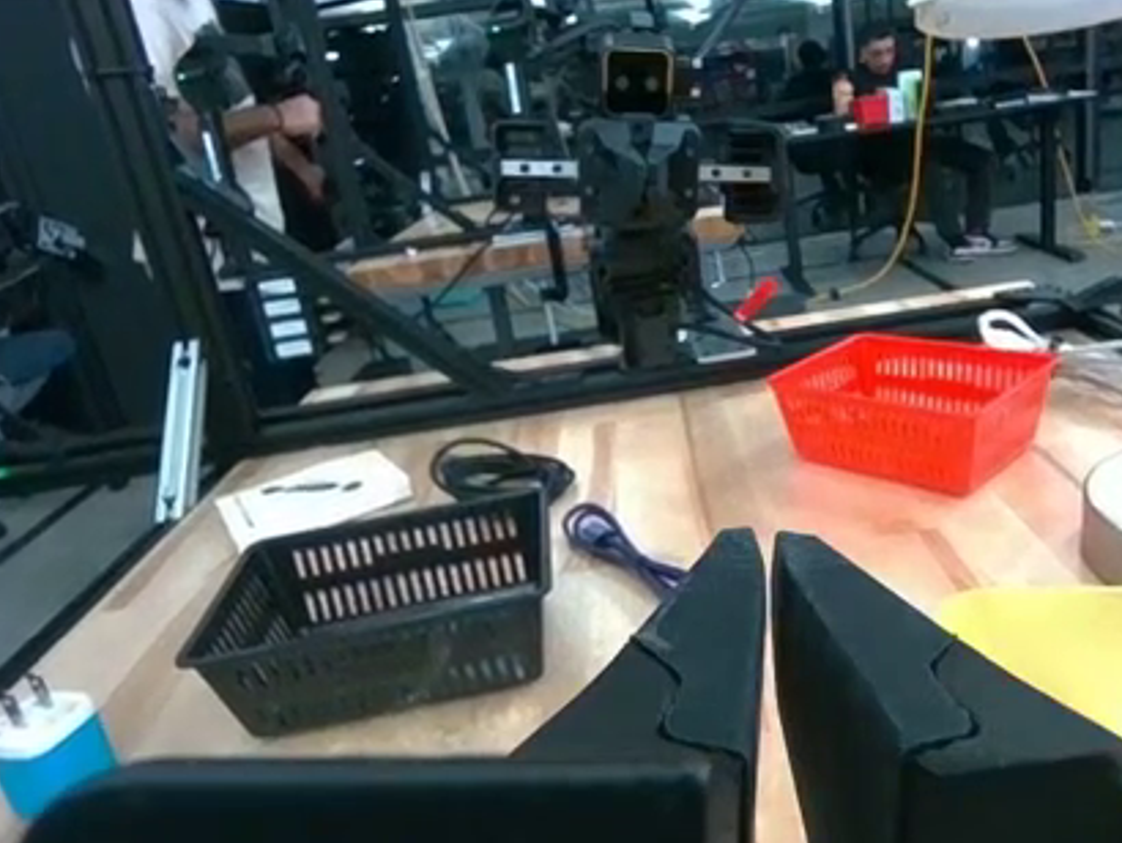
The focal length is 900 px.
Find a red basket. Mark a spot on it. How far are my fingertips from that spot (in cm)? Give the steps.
Where the fingertips would meet: pixel (784, 581), depth ~ 10.9 cm
Red basket: pixel (909, 411), depth ~ 51.8 cm
Forward = object depth - fingertip depth = 51.8 - 10.9 = 40.9 cm
Right of the fingertips ~ 11.3 cm
Down from the fingertips ~ -2.8 cm
Straight-line distance = sqrt(forward**2 + right**2 + down**2) = sqrt(40.9**2 + 11.3**2 + (-2.8)**2) = 42.5 cm
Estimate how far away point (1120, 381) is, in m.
0.608
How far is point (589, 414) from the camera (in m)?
0.745
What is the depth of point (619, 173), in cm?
56.5
